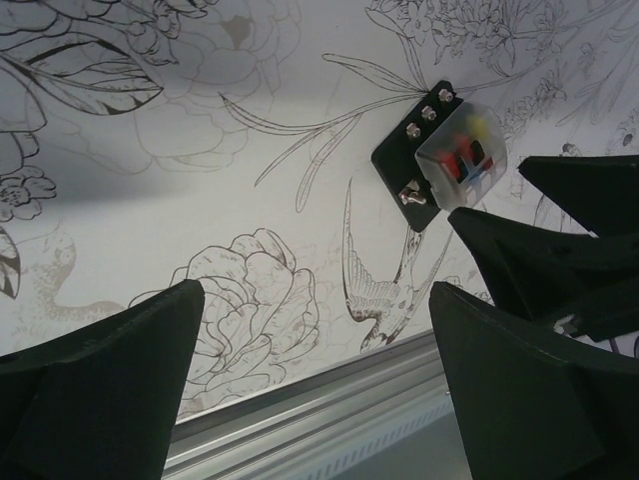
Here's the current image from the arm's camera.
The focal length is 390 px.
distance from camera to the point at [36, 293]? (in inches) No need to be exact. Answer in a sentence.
The camera sees the point at [36, 293] at a depth of 7 inches.
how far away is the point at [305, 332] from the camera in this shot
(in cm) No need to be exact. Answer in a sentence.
In this image, the depth of the point at [305, 332] is roughly 28 centimetres.
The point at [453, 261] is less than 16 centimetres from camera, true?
nope
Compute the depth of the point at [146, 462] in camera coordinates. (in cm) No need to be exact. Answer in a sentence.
The point at [146, 462] sits 10 centimetres from the camera.
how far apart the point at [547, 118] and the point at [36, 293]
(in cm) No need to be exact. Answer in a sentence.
The distance separating the point at [547, 118] and the point at [36, 293] is roughly 38 centimetres.
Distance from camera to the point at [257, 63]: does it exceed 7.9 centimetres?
yep
